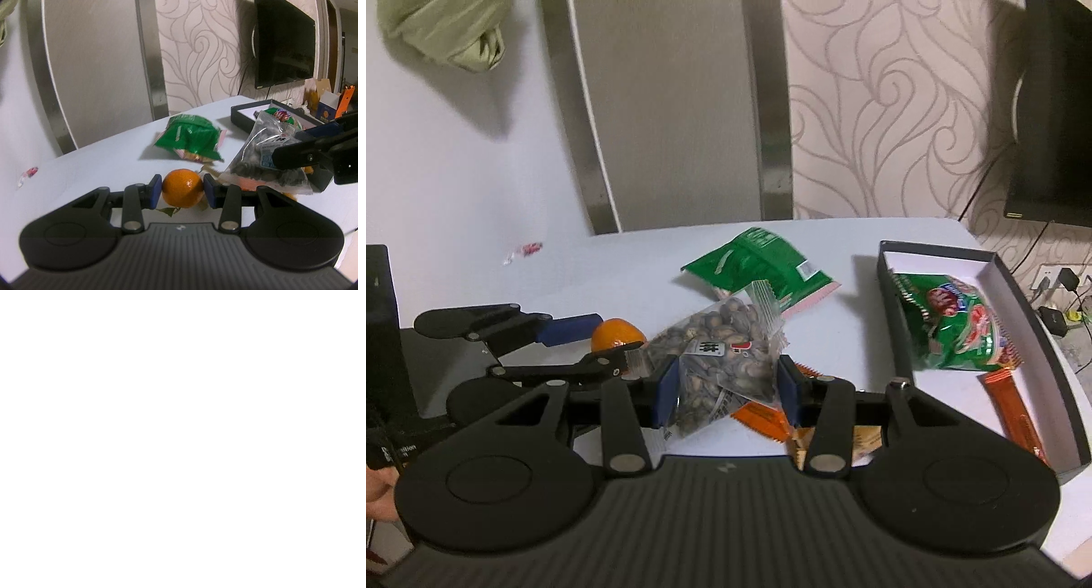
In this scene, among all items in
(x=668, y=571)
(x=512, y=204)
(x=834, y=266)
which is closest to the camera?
(x=668, y=571)

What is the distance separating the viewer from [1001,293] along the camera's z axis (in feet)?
1.030

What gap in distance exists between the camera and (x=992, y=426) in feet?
0.676

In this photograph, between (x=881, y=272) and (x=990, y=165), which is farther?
(x=990, y=165)

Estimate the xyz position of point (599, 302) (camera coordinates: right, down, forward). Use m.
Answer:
(-0.161, 0.022, 0.398)

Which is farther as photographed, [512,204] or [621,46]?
[512,204]

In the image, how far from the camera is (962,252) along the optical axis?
351mm

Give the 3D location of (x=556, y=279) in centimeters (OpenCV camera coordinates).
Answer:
(-25.3, -0.8, 45.0)

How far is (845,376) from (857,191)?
440mm

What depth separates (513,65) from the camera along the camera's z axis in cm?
46.2

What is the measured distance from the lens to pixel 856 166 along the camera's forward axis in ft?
1.881

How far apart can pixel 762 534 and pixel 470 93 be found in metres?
0.757

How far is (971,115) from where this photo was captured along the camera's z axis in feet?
1.524

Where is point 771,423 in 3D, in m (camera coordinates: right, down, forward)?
(0.032, 0.104, 0.239)

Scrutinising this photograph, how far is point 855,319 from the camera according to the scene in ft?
1.100

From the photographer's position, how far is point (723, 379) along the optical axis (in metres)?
0.138

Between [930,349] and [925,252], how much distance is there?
0.179m

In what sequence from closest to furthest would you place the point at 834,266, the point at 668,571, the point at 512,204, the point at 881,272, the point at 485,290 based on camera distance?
the point at 668,571 → the point at 881,272 → the point at 834,266 → the point at 485,290 → the point at 512,204

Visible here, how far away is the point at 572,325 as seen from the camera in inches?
8.55

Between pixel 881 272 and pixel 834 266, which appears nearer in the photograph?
pixel 881 272

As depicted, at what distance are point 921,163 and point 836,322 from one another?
1.422 feet

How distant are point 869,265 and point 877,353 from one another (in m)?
0.150

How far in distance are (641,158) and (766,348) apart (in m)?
0.501
